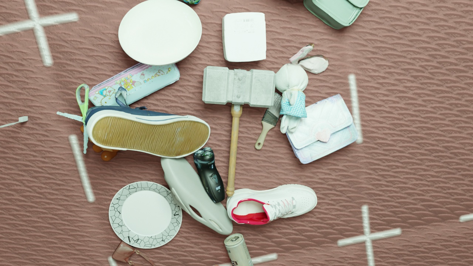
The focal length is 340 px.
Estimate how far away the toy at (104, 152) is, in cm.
82.1
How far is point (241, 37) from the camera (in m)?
0.754
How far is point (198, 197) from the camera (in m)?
0.810
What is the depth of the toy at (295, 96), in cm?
80.4
